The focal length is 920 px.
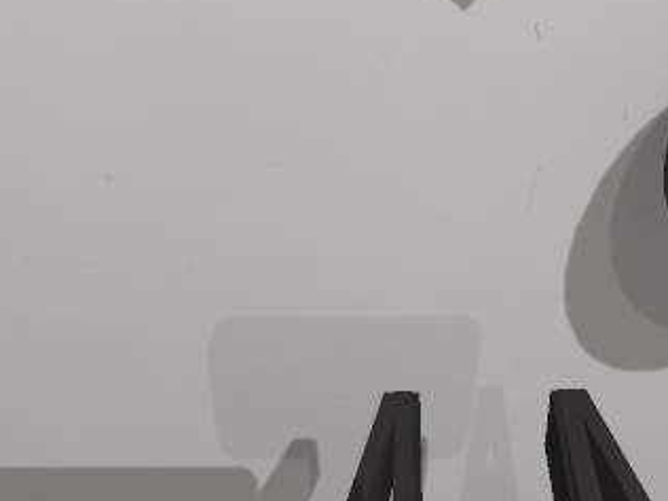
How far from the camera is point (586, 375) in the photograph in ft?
0.639

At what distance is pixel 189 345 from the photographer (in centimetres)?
20.1

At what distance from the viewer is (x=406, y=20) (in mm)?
148

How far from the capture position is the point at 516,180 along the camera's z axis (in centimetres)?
16.5

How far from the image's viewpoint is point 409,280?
18.3cm

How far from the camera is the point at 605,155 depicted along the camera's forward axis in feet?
0.525

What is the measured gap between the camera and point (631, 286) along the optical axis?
17.8cm

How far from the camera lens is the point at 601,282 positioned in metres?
0.178

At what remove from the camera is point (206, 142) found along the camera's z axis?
0.167m
